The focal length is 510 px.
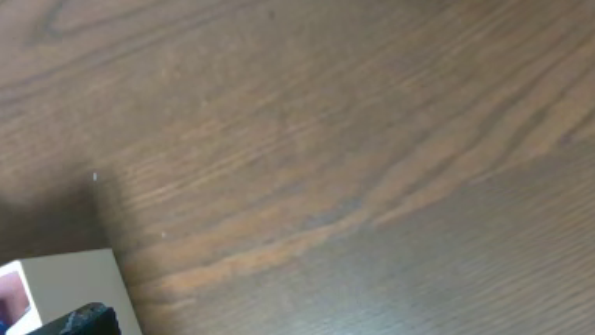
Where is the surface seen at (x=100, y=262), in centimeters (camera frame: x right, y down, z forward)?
(-14.0, 6.8, 38.0)

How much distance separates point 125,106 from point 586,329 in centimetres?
37.2

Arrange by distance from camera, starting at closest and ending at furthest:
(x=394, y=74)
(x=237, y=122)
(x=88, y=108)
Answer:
(x=394, y=74) < (x=237, y=122) < (x=88, y=108)

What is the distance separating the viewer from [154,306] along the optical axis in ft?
1.273

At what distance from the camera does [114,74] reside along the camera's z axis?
0.413 m

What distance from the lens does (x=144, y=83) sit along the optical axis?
40.6 centimetres

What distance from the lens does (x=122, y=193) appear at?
1.320ft

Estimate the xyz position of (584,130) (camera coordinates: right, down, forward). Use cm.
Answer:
(19.9, -2.6, 32.8)

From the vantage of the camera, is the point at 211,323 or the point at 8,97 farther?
the point at 8,97

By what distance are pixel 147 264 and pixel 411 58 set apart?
24.8 cm

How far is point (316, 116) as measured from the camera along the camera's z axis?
373 mm

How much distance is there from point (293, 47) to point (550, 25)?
0.613 feet

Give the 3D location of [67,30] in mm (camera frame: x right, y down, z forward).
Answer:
(-182, -110, 425)

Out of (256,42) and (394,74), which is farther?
(256,42)

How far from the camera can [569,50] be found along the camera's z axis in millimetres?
335

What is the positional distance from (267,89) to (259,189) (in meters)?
0.075

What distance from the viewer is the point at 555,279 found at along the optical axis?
1.065 feet

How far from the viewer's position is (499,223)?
0.336 metres

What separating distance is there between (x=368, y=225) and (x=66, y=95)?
259 mm

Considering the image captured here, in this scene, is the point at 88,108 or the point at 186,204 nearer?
the point at 186,204

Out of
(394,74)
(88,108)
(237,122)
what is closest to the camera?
(394,74)

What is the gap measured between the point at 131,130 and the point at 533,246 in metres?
0.309

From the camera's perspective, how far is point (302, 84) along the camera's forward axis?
14.85 inches
